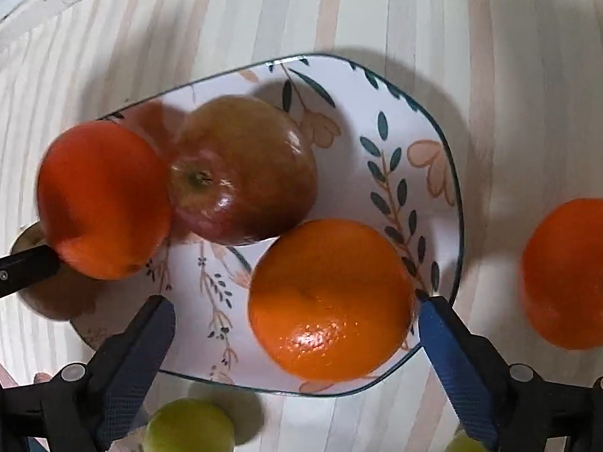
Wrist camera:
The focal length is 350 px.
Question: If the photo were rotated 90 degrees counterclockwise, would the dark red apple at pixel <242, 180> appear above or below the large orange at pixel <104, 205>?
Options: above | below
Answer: above

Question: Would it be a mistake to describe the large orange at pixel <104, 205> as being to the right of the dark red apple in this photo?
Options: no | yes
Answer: yes

